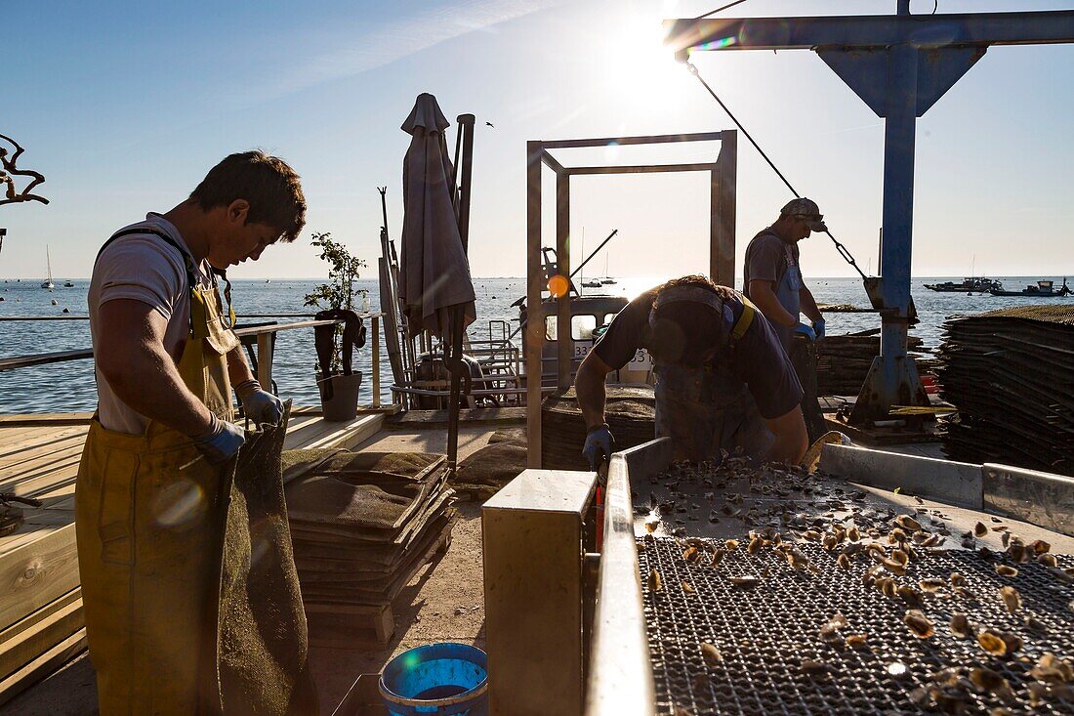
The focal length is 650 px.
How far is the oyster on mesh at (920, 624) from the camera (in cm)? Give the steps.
Edges: (906, 611), (931, 636)
Real size ≈ 6.2 cm
Apparent size = √((931 - 906)² + (636 - 611)²) = 35 px
Distance = focal length × real size / apparent size = 650 × 6.2 / 35 = 115.1 cm
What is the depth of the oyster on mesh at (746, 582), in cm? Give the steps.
Edges: (729, 582), (760, 580)
Real size ≈ 6.5 cm
Apparent size = √((760 - 729)² + (582 - 580)²) = 31 px
Distance = focal length × real size / apparent size = 650 × 6.5 / 31 = 136.3 cm
